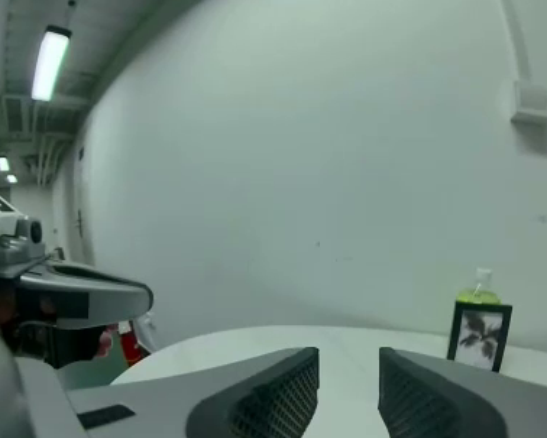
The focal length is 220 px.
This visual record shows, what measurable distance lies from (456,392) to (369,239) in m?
0.515

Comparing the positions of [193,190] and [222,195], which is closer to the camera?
[222,195]

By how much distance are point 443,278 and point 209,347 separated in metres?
0.607

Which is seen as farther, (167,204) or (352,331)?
(167,204)

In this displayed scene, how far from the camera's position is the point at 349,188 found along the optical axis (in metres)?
0.552

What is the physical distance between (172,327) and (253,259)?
807mm

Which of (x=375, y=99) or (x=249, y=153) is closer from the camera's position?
(x=375, y=99)

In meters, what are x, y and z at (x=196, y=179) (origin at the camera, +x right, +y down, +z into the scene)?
(-0.319, -0.159, 0.937)

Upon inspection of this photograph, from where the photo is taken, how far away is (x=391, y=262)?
48.6 centimetres

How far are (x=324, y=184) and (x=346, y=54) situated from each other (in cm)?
39.1

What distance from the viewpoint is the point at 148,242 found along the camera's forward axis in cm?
125.1

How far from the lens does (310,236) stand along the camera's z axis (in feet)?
2.055

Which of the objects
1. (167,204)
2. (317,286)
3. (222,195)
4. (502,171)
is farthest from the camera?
(167,204)

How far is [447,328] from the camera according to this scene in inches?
15.35

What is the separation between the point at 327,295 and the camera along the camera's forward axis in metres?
0.598

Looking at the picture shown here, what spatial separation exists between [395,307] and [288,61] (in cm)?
81.7

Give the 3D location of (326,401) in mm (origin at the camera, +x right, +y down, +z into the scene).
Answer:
(69, 316, 303)

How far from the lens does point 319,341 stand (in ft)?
1.589

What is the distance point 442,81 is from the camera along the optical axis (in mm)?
393

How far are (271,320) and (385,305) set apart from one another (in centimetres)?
40.2

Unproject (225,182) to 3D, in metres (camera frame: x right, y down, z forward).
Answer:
(-0.177, -0.130, 0.830)

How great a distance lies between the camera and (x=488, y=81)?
1.053ft

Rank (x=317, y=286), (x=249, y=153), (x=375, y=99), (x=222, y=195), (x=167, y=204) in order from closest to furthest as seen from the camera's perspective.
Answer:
(x=375, y=99), (x=317, y=286), (x=249, y=153), (x=222, y=195), (x=167, y=204)
